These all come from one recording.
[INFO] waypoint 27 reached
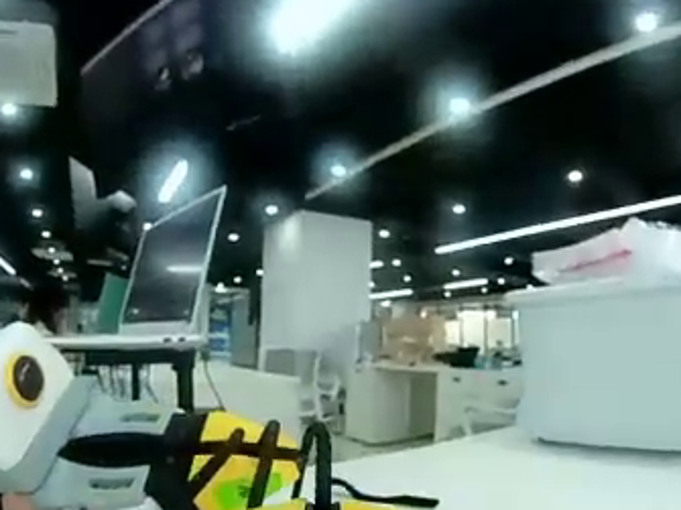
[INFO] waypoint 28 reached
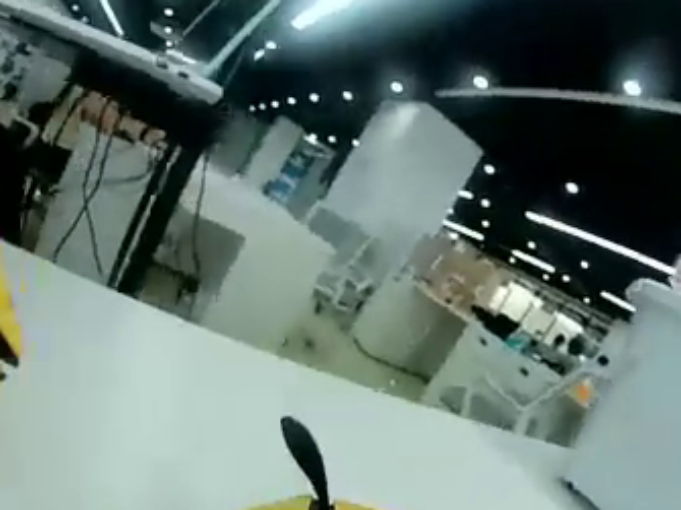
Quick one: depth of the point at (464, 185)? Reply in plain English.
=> About 5.15 m from the camera.
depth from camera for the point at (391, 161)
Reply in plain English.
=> About 4.74 m from the camera.
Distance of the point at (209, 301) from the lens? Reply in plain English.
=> Looks like 1.82 m.
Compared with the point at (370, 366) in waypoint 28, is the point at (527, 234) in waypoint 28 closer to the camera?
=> no
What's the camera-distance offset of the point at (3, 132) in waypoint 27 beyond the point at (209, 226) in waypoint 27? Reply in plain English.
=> My estimate is 2.33 m.
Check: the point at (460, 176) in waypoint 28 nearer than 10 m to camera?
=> yes
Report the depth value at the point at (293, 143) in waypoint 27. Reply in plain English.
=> 4.12 m, roughly.
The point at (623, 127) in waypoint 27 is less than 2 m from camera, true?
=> no
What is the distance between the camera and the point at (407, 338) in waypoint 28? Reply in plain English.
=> The depth is 3.71 m.
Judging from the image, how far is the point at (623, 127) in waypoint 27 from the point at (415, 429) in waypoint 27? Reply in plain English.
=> That's roughly 3.50 m.
